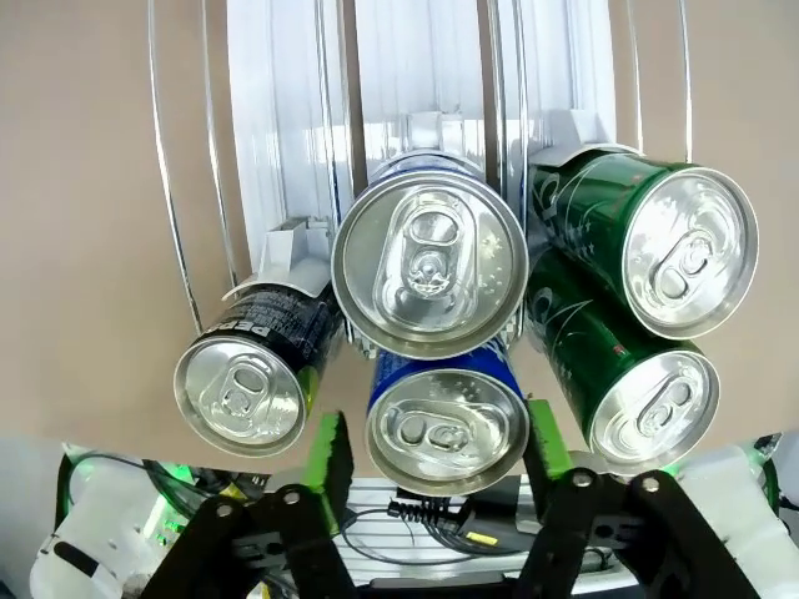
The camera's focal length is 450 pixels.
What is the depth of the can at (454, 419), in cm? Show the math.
Physical size ≈ 5.0 cm
Edges: (365, 429), (527, 411)
Size in pixels = √((527 − 365)² + (429 − 411)²) = 163 px
Distance from the camera = focal length × physical size / size in pixels = 450 × 5.0 / 163 = 13.8 cm
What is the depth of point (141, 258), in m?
0.269
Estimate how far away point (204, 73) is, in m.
0.222
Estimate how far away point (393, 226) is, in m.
0.112
